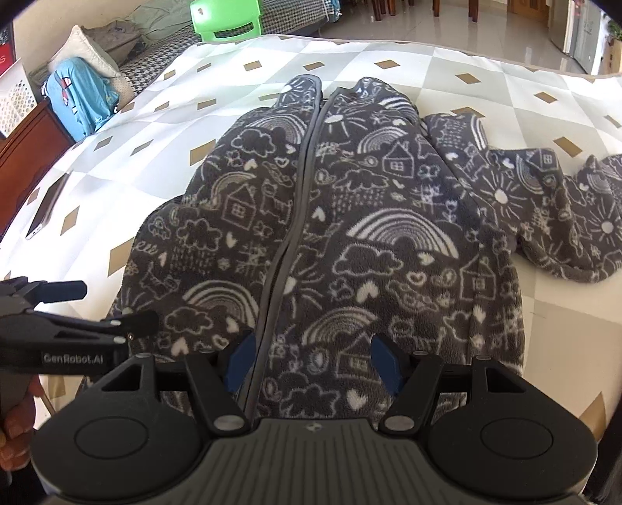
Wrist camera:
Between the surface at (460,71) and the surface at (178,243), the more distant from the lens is the surface at (460,71).
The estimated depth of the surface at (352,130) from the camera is 0.255 m.
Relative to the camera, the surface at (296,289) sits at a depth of 0.214 m.
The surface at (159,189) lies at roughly 0.350 m from the camera.
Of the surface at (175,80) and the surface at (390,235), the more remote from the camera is the surface at (175,80).
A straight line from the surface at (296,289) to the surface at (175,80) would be 0.810 m long.
